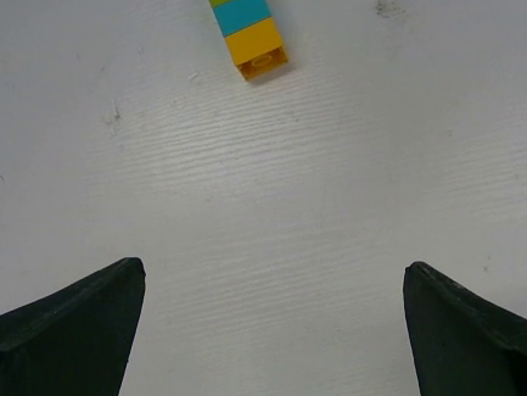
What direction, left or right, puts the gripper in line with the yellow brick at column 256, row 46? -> Left
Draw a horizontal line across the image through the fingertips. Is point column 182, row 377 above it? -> No
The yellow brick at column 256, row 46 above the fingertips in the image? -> Yes
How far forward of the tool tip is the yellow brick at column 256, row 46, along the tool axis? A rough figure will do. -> 17 cm
